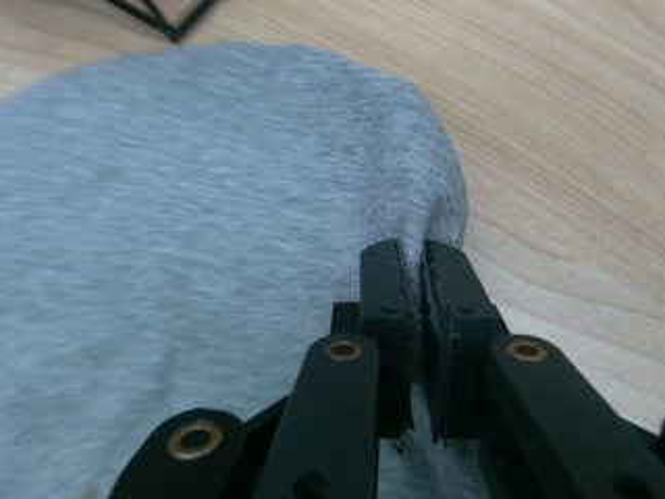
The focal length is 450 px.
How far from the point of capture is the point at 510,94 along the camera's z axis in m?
0.142

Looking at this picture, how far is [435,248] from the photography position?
0.316 feet

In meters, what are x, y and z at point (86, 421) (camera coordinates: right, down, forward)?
(-0.066, 0.046, 0.127)

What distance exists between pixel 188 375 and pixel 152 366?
0.011m

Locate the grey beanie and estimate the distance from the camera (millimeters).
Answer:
(171, 258), 138 millimeters

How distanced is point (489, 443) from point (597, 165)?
0.101 metres

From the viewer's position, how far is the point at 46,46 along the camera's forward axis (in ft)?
0.581

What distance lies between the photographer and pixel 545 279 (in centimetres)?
12.3

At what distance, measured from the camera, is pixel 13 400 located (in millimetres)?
132

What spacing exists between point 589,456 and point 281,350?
0.075 meters

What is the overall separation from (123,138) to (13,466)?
3.88 inches

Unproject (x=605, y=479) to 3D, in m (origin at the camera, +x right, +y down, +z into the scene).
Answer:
(0.028, 0.023, 0.043)

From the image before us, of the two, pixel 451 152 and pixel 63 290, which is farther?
pixel 63 290

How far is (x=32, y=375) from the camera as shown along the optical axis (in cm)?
13.4

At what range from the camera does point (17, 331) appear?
13.9 cm

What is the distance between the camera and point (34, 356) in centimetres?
13.5

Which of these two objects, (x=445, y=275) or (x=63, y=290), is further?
(x=63, y=290)

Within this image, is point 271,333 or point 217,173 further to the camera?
point 217,173
